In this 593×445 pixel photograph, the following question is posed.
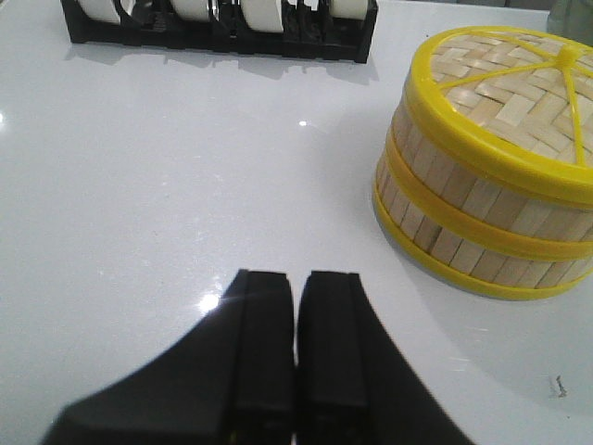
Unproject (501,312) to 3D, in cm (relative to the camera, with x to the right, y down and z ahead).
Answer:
(17.0, 9.2, 38.0)

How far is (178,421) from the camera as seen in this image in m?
0.062

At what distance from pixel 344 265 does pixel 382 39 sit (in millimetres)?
449

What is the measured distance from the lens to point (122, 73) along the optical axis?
57.3 centimetres

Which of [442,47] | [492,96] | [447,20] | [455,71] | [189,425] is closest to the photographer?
[189,425]

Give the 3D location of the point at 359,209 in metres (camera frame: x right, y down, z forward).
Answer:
(0.061, 0.007, 0.449)

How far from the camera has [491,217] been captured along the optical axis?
0.336 meters

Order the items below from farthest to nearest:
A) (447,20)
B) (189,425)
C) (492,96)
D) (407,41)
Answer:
(447,20), (407,41), (492,96), (189,425)

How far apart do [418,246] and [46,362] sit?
299 millimetres

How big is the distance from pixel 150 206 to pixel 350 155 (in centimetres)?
22.0

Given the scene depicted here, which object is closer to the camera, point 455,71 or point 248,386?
point 248,386

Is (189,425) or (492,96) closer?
(189,425)

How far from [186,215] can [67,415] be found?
0.364 m

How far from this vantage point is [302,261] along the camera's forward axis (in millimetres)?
396

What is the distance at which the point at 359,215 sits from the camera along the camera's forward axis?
1.449ft

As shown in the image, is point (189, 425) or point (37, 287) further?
point (37, 287)

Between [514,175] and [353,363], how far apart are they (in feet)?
0.868

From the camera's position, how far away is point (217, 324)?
0.088 meters

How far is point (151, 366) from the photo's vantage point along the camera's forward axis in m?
0.074

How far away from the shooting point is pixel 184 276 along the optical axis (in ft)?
1.222

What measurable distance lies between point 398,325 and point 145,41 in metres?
0.496

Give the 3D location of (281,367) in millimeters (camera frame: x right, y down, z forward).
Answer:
(-3, 29, 79)

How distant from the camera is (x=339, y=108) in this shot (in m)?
0.571
